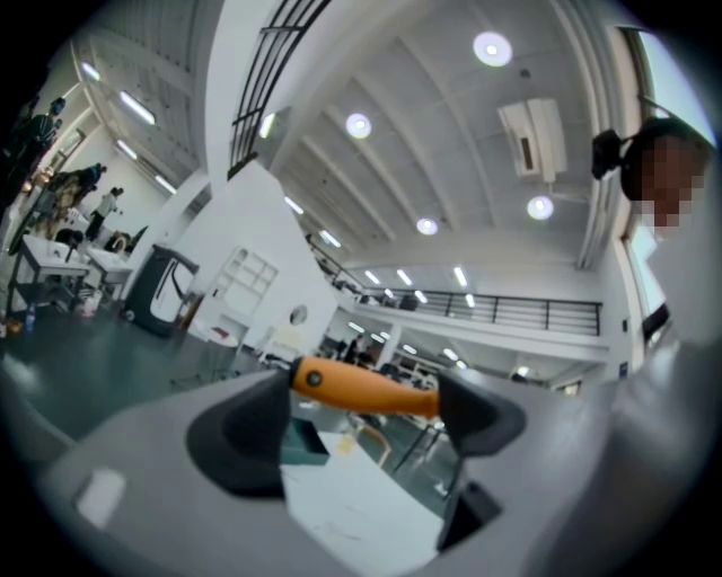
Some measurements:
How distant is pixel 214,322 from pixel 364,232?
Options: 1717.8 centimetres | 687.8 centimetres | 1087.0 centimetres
687.8 centimetres
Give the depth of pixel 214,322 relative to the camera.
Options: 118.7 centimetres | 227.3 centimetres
227.3 centimetres
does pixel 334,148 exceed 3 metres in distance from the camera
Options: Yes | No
Yes
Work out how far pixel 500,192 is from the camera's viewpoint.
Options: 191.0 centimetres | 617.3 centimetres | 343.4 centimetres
343.4 centimetres
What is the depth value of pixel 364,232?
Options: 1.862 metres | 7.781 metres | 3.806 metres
7.781 metres
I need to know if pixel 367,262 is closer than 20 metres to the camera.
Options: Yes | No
Yes
